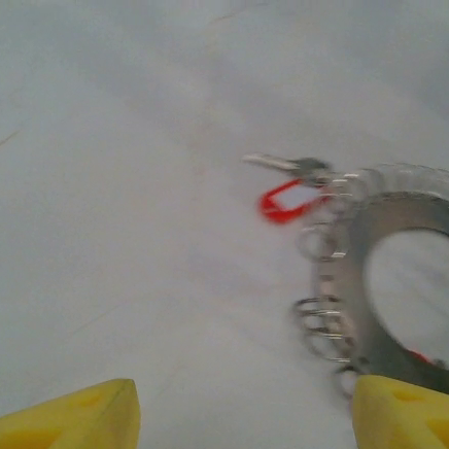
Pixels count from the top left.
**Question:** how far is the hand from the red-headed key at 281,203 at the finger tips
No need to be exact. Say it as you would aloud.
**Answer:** sixteen centimetres

